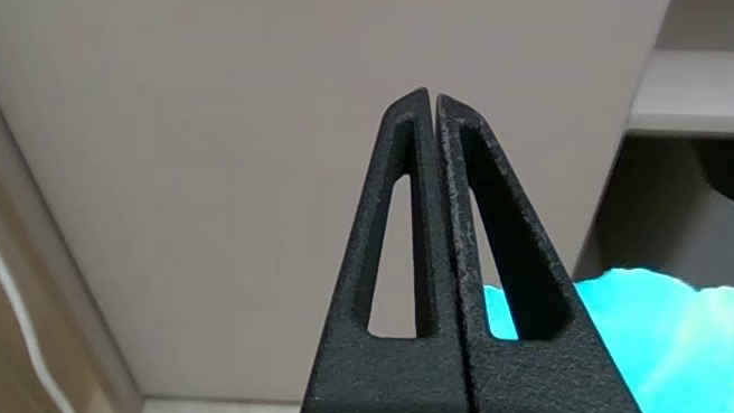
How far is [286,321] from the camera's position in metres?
0.660

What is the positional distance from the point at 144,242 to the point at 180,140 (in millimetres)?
130

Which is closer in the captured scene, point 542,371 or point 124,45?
point 542,371

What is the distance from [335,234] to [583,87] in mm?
218

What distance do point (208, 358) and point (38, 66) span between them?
0.378 m

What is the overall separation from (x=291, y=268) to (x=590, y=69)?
291 millimetres

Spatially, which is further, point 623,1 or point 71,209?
point 71,209

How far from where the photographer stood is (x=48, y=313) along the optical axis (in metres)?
0.580

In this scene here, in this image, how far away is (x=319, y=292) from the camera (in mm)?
617

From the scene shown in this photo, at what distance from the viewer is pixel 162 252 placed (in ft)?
1.931

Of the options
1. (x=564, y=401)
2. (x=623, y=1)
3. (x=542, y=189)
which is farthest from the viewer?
(x=542, y=189)

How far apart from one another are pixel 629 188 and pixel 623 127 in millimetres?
295

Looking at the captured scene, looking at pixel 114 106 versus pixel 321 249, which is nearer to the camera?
pixel 114 106

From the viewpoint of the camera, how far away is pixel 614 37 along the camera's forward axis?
397 millimetres

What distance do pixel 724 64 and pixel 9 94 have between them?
1.554 feet

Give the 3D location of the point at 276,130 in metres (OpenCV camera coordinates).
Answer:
(-0.059, -0.050, 0.471)

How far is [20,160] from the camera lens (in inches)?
19.84

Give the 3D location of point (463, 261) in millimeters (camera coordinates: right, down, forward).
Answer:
(12, 7, 93)

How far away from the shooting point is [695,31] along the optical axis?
51.1 centimetres

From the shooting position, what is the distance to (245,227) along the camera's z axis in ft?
1.822

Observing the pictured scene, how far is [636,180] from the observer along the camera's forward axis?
70.2 cm

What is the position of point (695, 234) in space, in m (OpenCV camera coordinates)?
(0.268, 0.022, 0.596)

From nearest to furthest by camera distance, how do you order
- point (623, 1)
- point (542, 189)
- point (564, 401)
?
point (564, 401)
point (623, 1)
point (542, 189)
